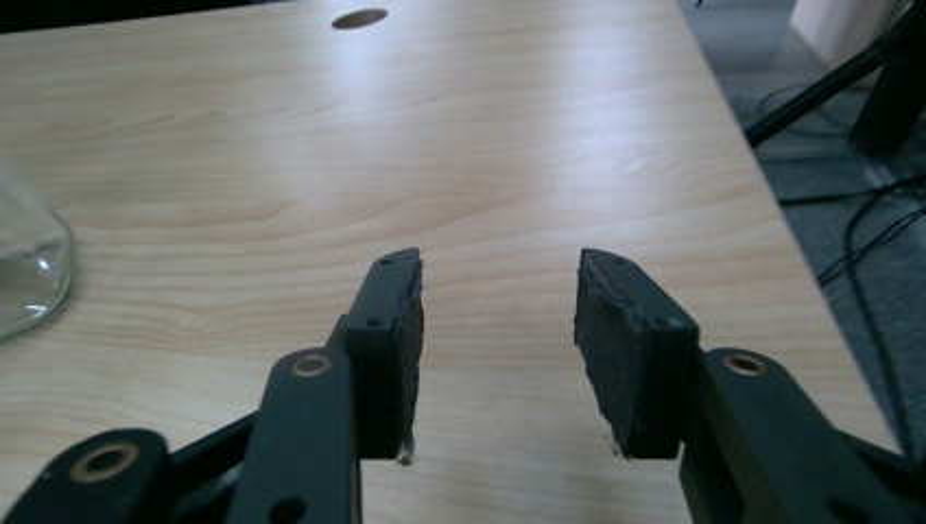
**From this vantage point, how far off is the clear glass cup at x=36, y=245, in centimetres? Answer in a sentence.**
It's about 22.5 cm away.

